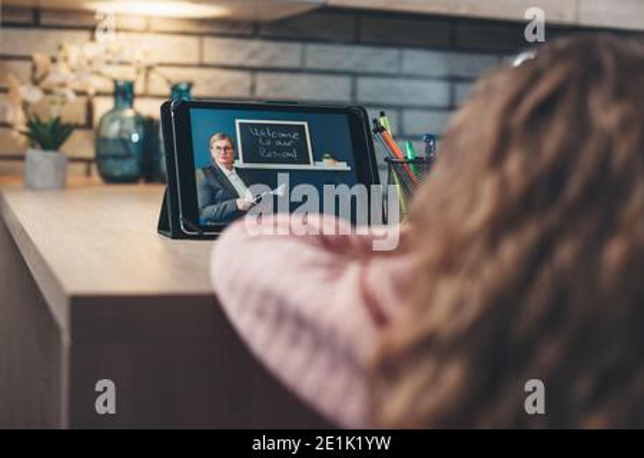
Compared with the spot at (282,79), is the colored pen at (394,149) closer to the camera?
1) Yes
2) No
1)
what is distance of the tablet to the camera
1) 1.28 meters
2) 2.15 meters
2)
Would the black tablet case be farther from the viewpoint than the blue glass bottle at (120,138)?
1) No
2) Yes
1)
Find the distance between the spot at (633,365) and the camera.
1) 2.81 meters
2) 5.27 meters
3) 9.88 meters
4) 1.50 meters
4)
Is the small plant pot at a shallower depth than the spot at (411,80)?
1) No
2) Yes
2)
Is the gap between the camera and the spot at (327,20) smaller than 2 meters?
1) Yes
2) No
2)
